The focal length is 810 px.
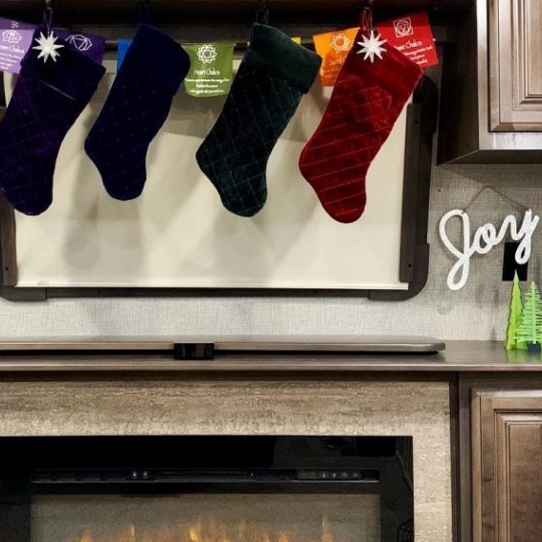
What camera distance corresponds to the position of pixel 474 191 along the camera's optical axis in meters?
2.91

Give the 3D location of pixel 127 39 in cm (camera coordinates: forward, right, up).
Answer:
(249, -44, 72)

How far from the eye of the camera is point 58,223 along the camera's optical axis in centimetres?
271

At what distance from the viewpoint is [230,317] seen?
111 inches

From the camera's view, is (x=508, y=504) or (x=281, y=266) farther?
(x=281, y=266)

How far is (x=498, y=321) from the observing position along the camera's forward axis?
2.92m

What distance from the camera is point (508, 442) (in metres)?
2.37

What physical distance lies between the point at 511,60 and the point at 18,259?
1701mm

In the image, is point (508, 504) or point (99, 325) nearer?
point (508, 504)

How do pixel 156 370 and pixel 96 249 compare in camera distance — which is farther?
pixel 96 249

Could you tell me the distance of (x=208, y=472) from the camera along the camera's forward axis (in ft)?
7.83

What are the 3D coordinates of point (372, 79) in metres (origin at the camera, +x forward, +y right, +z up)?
(2.47, 0.30, 0.57)

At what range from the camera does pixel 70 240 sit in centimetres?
272

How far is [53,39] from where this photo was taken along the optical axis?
2.38 meters

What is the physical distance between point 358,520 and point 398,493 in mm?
147

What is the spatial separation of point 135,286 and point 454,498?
3.95 ft

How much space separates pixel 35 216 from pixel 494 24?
1.57m

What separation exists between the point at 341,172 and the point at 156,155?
635 mm

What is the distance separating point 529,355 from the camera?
2541 mm

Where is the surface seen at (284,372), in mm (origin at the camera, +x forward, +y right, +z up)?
(2357, 38, -292)

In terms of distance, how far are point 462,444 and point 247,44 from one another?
1362 millimetres
